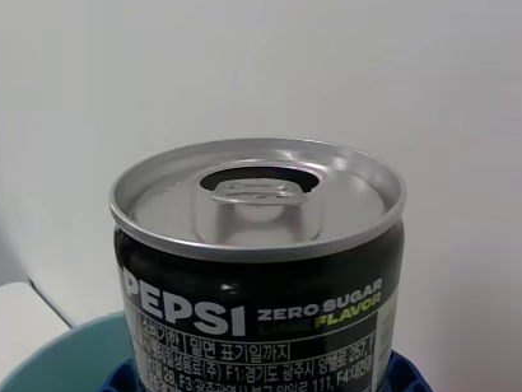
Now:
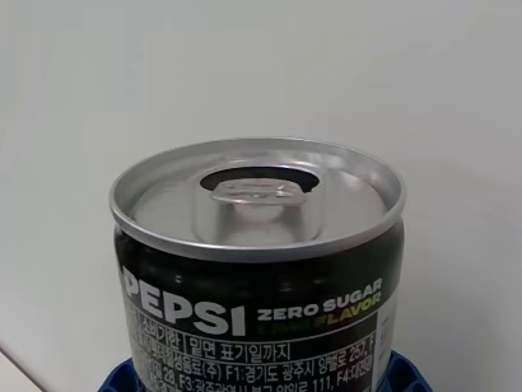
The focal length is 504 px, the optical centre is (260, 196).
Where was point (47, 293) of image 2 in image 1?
[64, 249]
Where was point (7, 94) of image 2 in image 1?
[23, 100]
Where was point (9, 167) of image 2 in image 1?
[31, 154]
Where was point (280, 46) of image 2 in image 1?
[142, 64]
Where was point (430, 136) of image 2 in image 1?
[210, 115]
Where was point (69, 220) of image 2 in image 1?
[67, 190]
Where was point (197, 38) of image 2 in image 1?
[107, 60]
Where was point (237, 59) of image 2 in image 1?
[125, 72]
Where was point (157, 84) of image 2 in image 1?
[94, 90]
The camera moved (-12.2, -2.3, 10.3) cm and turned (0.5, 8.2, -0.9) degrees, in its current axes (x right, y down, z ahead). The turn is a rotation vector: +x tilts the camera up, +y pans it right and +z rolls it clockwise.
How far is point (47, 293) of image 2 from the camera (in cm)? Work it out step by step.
Match in image 1: (64, 249)
Lens distortion: small
Without the rotation = (64, 249) rotated by (-0.5, -8.2, 0.9) degrees = (-26, 253)
Parallax in x = -26 - 47 = -73 px
Pixels from centre = -26 - 260 = -286 px
Depth = (focal length * move right - pixels from centre * move ahead) / parallax = (504 * (-12.2) - (-286) * 10.3) / (-73) = (-6148.8 - (-2945.8)) / (-73) = -3203 / (-73) = 43.9 cm
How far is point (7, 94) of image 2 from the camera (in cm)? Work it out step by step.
Match in image 1: (23, 100)
Lens distortion: small
Without the rotation = (23, 100) rotated by (-0.5, -8.2, 0.9) degrees = (-70, 92)
Parallax in x = -70 - 7 = -77 px
Pixels from centre = -70 - 260 = -330 px
Depth = (focal length * move right - pixels from centre * move ahead) / parallax = (504 * (-12.2) - (-330) * 10.3) / (-77) = (-6148.8 - (-3399)) / (-77) = -2749.8 / (-77) = 35.7 cm
